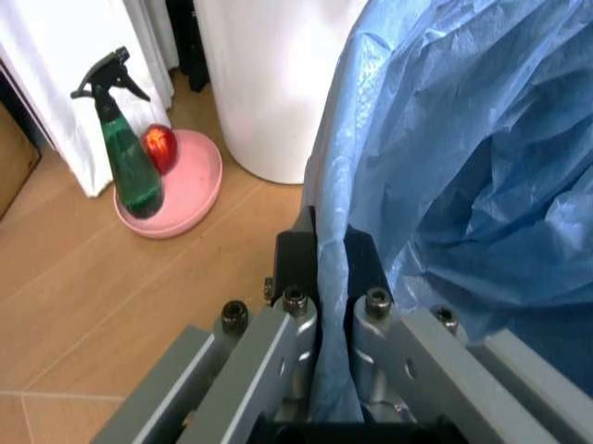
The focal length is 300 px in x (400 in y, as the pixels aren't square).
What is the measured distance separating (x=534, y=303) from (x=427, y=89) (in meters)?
0.156

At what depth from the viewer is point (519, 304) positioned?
0.760 feet

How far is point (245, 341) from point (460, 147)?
17.2 centimetres

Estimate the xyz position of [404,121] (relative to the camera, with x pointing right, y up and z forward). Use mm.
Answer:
(66, 46, 182)

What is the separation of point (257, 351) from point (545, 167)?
0.681ft

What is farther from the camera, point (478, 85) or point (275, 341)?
point (478, 85)

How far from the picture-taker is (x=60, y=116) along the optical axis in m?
0.532

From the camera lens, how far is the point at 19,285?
55.4cm

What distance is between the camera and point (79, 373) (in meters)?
0.482

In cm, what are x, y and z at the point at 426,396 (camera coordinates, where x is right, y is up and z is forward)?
(3.1, -3.1, 7.1)

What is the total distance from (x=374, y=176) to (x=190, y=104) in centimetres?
69.0

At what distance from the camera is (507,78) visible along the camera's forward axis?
16.1 cm

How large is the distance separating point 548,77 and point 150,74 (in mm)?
724

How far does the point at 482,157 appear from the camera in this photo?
0.206 metres

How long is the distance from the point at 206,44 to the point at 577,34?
0.519 metres

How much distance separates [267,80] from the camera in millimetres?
504

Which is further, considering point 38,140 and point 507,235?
point 38,140

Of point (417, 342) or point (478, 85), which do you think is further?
point (478, 85)

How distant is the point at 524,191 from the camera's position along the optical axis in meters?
0.200

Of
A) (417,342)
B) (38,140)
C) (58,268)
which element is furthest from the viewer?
(38,140)

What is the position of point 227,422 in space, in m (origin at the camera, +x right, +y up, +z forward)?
(-0.013, -0.030, 0.059)

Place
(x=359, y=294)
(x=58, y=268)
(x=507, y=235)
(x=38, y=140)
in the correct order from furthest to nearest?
(x=38, y=140) > (x=58, y=268) > (x=507, y=235) > (x=359, y=294)

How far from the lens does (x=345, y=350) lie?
9.3 cm
